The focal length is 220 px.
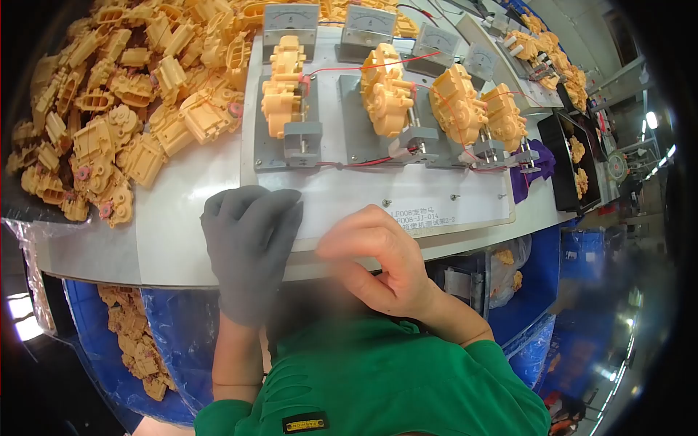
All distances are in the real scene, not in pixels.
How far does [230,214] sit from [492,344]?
14.72 inches

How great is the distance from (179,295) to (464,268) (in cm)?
68.6

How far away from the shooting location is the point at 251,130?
8.41 inches

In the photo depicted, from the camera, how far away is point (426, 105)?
25.8 centimetres

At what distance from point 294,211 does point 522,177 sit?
0.489m

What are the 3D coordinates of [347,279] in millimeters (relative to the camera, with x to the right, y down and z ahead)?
(5, 47, 159)

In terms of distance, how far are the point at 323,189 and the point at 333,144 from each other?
0.171 feet

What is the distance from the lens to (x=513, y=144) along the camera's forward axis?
22.5cm

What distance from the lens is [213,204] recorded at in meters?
0.179

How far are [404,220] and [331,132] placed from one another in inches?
5.08

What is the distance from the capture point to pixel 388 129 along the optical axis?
7.44 inches

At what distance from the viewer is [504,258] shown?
68.7cm

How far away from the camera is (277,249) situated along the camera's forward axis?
191 millimetres

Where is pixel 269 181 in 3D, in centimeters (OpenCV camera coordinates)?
(-7.3, -3.4, 22.0)

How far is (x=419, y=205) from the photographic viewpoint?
0.831ft

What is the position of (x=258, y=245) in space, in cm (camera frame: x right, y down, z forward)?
(-6.8, 2.5, 17.4)

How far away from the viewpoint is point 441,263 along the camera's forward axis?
645mm
